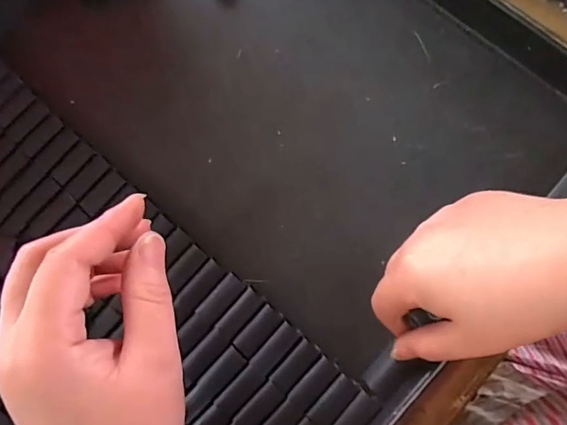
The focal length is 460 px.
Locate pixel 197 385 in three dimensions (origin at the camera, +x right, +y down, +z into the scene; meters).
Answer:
(-0.051, 0.103, 0.272)

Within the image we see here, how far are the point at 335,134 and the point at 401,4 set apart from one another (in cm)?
10.0

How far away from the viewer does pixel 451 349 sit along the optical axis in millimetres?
214

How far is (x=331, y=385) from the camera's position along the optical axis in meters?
0.262

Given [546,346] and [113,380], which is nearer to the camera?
[113,380]

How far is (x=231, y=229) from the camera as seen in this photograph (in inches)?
11.77

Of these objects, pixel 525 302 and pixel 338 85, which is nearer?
pixel 525 302

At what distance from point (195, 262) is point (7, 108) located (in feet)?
0.557

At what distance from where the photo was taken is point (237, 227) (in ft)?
0.982

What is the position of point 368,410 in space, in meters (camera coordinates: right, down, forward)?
(0.049, 0.114, 0.257)

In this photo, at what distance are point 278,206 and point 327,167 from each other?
0.135 feet

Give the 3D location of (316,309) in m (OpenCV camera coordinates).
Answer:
(0.021, 0.061, 0.284)

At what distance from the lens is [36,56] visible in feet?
1.094

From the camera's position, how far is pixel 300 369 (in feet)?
0.874

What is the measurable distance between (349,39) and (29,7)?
0.736ft

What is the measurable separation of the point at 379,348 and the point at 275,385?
66mm

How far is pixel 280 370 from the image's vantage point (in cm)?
26.8

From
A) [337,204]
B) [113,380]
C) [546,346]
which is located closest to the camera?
[113,380]

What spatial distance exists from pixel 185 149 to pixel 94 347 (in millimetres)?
164

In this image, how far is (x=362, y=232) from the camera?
0.291 meters

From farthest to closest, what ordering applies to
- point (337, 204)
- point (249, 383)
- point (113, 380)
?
point (337, 204)
point (249, 383)
point (113, 380)

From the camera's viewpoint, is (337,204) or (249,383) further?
(337,204)

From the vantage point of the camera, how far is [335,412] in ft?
0.850
